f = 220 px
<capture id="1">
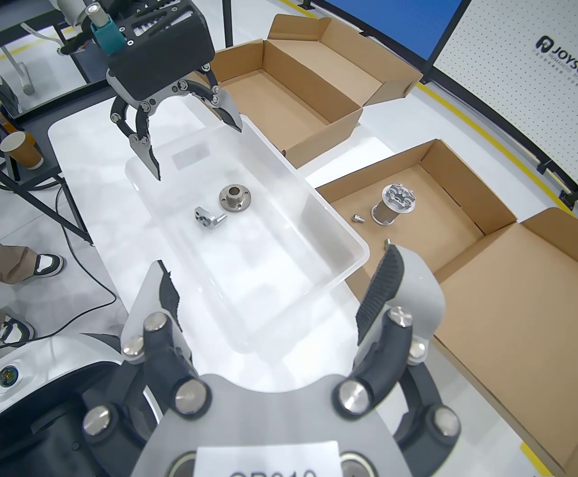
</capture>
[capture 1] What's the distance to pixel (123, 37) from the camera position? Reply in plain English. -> 11.5 cm, roughly.
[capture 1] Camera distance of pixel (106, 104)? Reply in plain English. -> Roughly 46.5 cm from the viewpoint.
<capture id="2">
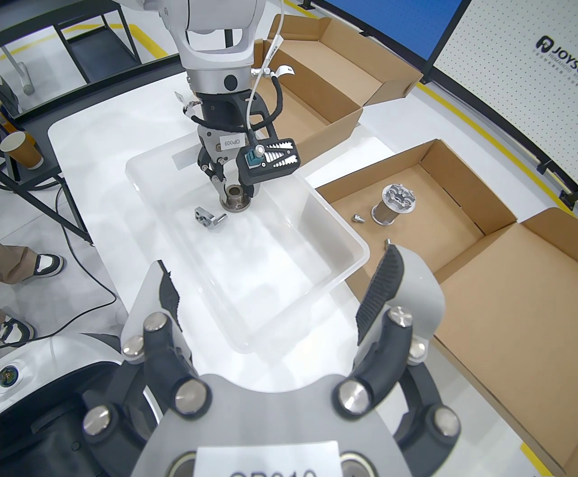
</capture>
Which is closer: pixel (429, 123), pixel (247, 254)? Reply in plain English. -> I'd say pixel (247, 254).
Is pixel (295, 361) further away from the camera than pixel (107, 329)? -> nope
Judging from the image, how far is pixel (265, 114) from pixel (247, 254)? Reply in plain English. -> Estimated: 20.4 cm.
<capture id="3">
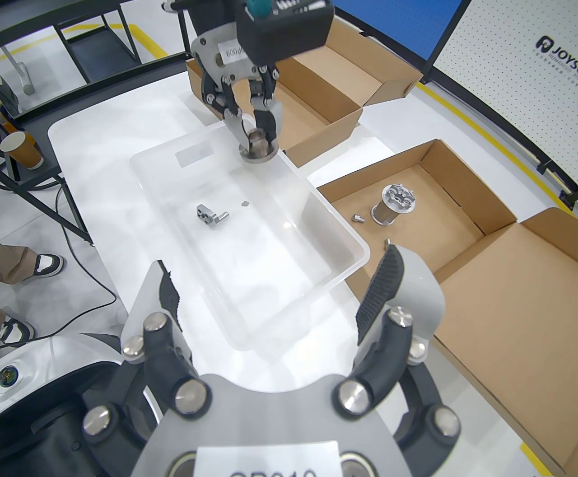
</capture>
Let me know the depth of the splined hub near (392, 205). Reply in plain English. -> It's about 34.9 cm away.
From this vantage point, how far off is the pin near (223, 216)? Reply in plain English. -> Approximately 36.6 cm.
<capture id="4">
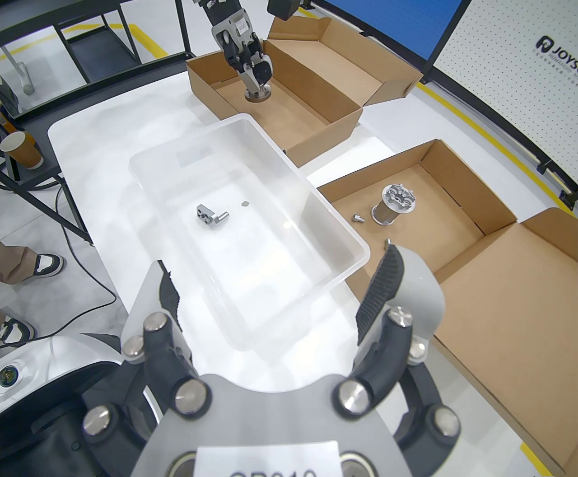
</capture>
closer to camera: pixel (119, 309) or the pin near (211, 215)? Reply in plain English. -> That's the pin near (211, 215).
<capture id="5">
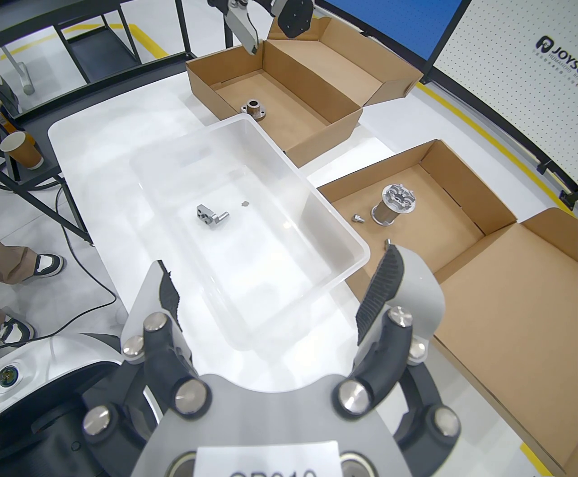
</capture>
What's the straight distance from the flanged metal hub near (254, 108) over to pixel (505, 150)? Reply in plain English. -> Roughly 214.0 cm in a straight line.
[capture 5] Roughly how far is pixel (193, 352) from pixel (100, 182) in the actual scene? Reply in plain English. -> ~34.4 cm
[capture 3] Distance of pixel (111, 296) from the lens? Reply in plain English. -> The depth is 89.8 cm.
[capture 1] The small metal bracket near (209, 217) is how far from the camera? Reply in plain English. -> Its depth is about 34.7 cm.
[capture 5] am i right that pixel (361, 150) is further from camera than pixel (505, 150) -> nope
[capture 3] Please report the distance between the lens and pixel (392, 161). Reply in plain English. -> It's roughly 39.7 cm from the lens.
